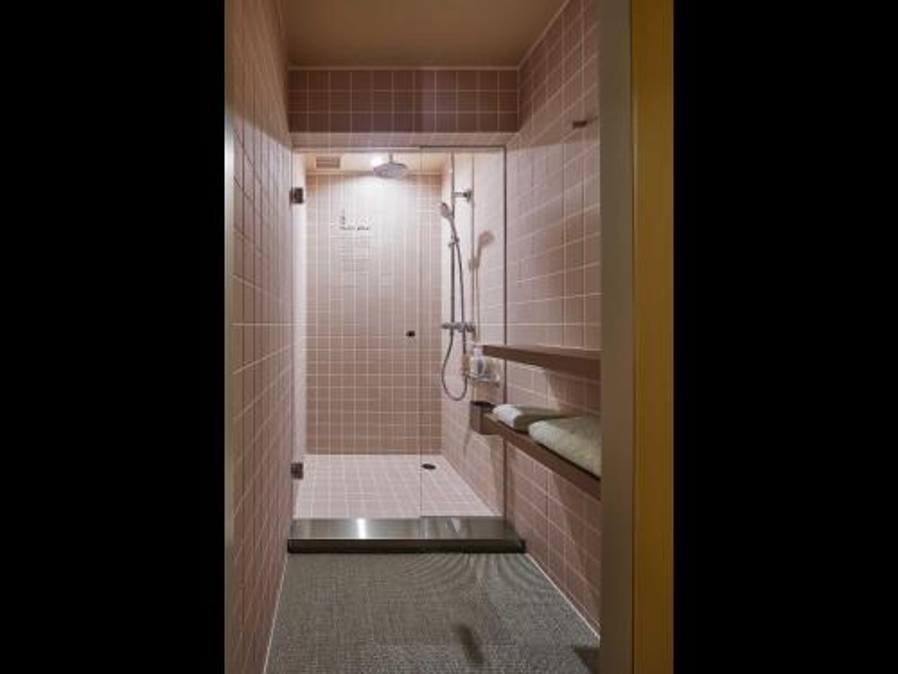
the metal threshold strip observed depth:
3.41 m
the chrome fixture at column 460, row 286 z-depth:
4.06 m
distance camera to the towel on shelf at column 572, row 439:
2.31 m
